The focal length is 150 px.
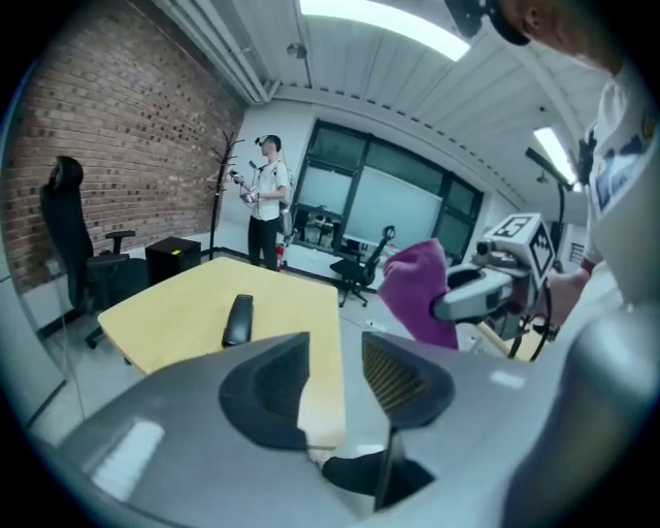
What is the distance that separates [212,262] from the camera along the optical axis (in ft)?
2.04

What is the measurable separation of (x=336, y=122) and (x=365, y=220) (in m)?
1.76

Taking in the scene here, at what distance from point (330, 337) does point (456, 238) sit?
337.2 cm

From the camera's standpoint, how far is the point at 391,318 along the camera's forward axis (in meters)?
1.97

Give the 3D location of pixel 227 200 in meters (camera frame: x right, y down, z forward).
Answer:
(-1.773, -0.968, 2.258)

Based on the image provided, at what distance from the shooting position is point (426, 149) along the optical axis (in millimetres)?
2007

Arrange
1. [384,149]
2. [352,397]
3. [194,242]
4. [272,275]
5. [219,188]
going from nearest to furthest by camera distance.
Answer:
[272,275] → [352,397] → [194,242] → [219,188] → [384,149]

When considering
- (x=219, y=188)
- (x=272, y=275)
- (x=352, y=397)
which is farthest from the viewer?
(x=219, y=188)

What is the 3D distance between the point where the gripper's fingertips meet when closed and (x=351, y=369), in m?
1.34

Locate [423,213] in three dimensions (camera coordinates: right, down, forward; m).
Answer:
(1.648, -0.794, 2.537)

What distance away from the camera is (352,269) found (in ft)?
6.58

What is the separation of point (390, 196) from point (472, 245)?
2.00m

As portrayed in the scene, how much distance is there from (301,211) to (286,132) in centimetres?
132.5

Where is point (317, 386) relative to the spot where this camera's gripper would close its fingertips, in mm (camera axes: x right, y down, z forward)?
(-38, 202, 146)

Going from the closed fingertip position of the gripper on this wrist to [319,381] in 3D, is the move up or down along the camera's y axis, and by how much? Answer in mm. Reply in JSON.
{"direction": "down", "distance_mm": 199}

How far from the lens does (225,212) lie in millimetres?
2313

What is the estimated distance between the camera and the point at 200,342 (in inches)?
9.90

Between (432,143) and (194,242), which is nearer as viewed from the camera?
(194,242)

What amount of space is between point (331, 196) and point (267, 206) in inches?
49.60

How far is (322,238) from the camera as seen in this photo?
2714mm

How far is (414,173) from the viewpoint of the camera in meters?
2.38

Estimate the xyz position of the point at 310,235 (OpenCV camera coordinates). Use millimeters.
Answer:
(-375, -390, 2701)

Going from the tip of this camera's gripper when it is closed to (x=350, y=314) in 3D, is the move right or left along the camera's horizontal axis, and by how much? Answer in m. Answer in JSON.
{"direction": "right", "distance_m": 0.214}

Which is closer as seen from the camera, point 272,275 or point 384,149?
point 272,275

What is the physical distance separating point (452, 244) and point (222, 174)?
3949 millimetres

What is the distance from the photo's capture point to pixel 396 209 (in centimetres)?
253.3

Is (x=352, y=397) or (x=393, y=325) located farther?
(x=393, y=325)
